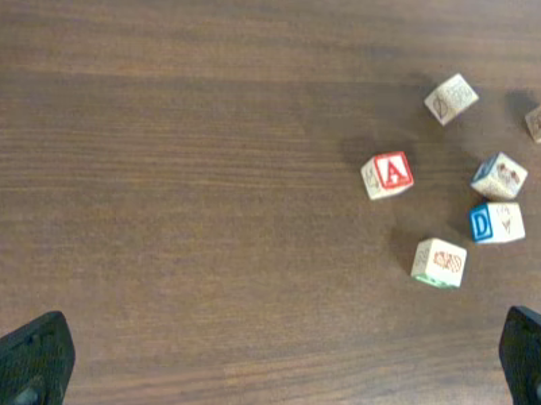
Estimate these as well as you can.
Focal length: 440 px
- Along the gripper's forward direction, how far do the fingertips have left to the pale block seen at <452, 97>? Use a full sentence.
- The along-axis distance from the fingertips to the pale block seen at <452, 97> works out to 0.326 meters.
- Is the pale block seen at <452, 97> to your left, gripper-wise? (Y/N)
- N
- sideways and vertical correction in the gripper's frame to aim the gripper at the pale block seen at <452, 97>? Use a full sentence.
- In the gripper frame, pointing the fingers straight at the pale block seen at <452, 97> calls for a shift of 0.151 meters right and 0.038 meters down.
